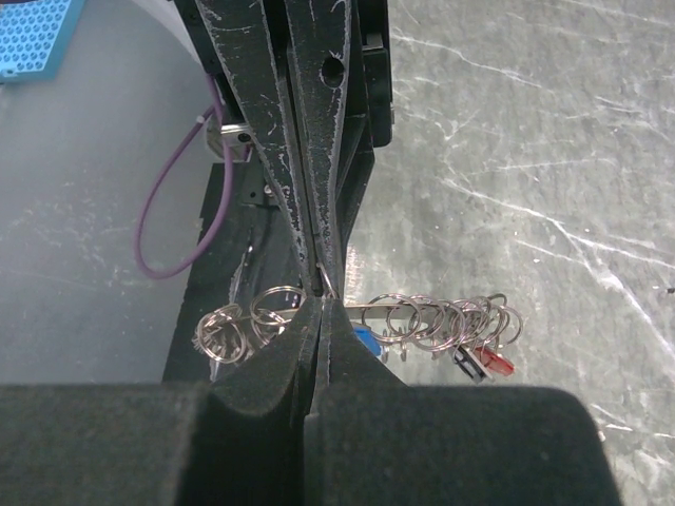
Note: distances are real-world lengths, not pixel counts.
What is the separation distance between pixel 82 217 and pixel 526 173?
0.482 metres

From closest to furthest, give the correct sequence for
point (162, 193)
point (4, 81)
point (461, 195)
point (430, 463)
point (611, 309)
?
point (430, 463) → point (611, 309) → point (461, 195) → point (162, 193) → point (4, 81)

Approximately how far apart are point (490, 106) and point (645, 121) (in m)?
0.136

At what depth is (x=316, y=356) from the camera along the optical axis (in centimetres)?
9.5

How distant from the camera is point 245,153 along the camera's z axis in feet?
1.591

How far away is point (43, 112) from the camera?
60.5cm

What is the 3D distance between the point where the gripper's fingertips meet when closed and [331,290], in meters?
0.016

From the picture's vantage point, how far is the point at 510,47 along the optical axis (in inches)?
18.26

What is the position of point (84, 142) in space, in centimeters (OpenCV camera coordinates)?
(-31.4, -13.7, 56.6)

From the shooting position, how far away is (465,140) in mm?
443

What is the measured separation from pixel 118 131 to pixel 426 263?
0.408m

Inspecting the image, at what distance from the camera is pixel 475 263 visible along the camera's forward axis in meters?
0.402

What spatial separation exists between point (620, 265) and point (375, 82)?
11.77 inches

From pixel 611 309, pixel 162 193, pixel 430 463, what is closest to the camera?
pixel 430 463

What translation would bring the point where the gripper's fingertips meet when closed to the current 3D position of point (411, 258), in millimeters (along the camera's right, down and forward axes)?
(72, -13, 269)

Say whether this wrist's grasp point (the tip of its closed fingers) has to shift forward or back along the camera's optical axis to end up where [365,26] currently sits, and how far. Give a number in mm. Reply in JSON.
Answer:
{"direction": "forward", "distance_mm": 24}

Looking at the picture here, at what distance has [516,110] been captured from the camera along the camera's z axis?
440 millimetres

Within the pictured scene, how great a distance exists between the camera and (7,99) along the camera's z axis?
0.633m

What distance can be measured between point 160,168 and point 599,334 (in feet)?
1.538

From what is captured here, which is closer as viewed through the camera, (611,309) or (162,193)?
(611,309)

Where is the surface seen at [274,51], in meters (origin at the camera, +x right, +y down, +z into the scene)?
(-0.021, -0.066, 0.149)

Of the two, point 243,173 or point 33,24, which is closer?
point 243,173

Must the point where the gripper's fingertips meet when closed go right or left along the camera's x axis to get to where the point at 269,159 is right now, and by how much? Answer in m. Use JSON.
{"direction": "left", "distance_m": 0.019}

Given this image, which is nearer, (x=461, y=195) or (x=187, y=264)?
(x=461, y=195)

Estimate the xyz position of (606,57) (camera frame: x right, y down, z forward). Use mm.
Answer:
(259, -188, 434)

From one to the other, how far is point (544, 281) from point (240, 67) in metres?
0.323

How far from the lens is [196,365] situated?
43.1 centimetres
